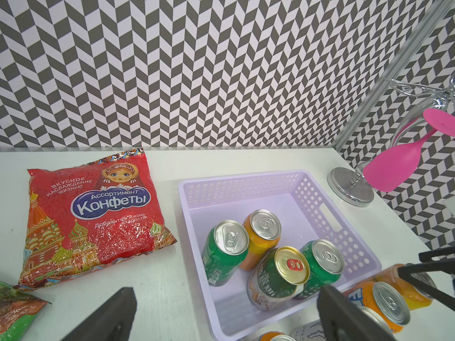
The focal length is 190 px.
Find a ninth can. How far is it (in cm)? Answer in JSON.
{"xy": [279, 276], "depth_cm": 27.6}
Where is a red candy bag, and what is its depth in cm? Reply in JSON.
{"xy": [95, 218], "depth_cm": 31.9}
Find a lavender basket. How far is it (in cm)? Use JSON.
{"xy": [215, 199], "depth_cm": 45.5}
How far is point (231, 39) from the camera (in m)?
0.44
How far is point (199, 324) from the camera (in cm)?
30.2
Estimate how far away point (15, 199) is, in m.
0.36
